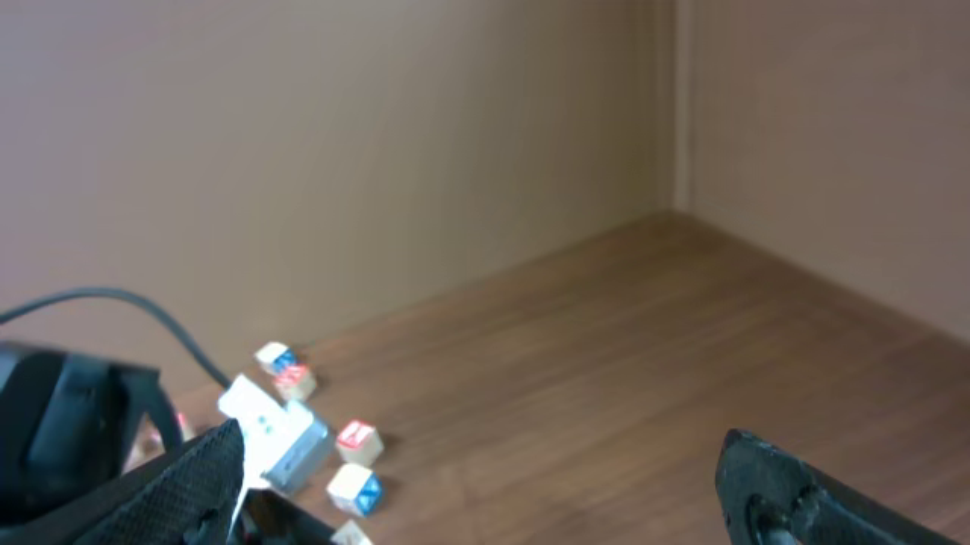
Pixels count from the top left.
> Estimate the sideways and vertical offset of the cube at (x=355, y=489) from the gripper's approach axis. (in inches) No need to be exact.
Left: 4 in, down: 11 in.
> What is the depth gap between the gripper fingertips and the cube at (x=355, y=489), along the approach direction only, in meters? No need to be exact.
Approx. 0.24 m.
